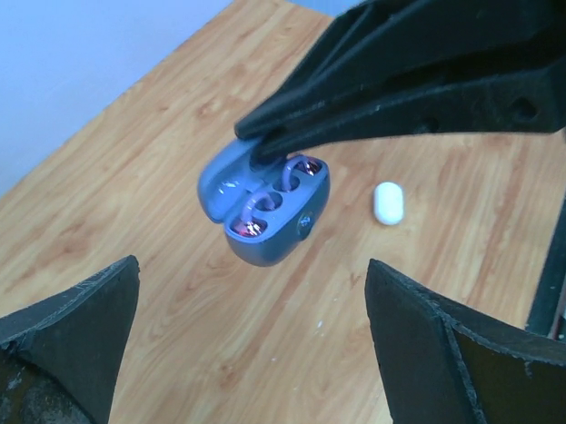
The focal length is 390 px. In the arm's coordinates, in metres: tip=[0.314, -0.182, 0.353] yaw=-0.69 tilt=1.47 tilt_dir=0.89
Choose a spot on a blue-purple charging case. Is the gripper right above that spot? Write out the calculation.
Blue-purple charging case: at (233, 177)
Where the gripper would land: (270, 403)
Error right in the image ≈ -0.008 m
Error up in the image ≈ 0.048 m
Image right, in the arm's axes = (cos(yaw), sin(yaw)) = (cos(-0.69), sin(-0.69)) = (0.771, -0.637)
Image up, in the arm's axes = (-sin(yaw), cos(yaw)) = (0.637, 0.771)
Move = error right * image right + error up * image up = -0.008 * (0.771, -0.637) + 0.048 * (0.637, 0.771) = (0.024, 0.042) m
Target = tip + move = (0.314, -0.182) + (0.024, 0.042) = (0.338, -0.140) m
Distance to move = sqrt(0.024^2 + 0.042^2) = 0.048 m
Lined up (within 0.02 m)? 0.048 >= 0.02, so no
